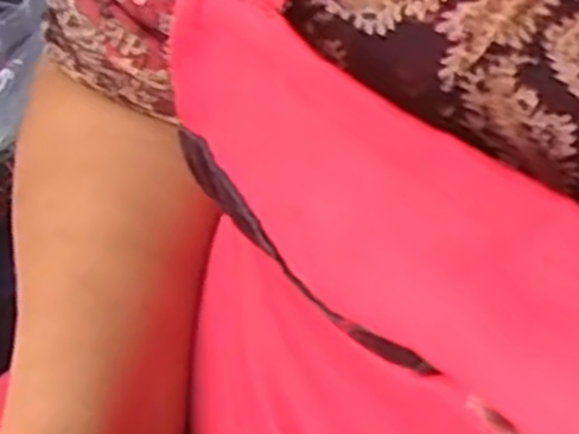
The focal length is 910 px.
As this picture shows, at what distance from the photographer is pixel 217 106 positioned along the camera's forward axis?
0.214 m

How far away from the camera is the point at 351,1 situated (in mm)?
186

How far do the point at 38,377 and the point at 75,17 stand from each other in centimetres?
14.2

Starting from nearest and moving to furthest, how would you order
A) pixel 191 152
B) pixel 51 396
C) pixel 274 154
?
pixel 274 154 < pixel 191 152 < pixel 51 396

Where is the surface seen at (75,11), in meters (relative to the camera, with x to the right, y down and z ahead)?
(-0.081, -0.078, 0.334)

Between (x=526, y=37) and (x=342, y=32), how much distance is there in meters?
0.037

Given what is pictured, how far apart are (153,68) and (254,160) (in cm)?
13.7

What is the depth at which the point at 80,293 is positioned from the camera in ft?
0.950

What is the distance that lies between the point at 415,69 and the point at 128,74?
0.579ft

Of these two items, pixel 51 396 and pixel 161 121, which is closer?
pixel 51 396

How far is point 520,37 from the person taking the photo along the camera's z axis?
0.175m

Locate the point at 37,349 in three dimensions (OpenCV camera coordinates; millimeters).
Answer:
(-78, 41, 276)

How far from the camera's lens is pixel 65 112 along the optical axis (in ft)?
1.160

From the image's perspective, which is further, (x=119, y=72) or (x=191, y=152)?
(x=119, y=72)

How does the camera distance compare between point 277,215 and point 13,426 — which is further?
point 13,426

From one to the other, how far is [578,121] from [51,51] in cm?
24.1

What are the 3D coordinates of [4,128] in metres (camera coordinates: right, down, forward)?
(-0.204, -0.063, 0.632)

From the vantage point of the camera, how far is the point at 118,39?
31.7 cm

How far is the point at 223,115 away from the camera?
21.3 cm

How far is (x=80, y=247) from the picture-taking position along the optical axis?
30.6cm

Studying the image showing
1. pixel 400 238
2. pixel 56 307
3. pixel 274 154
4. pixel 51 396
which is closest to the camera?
pixel 400 238

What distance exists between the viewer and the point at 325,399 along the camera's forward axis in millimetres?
243

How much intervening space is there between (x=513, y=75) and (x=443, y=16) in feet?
0.058
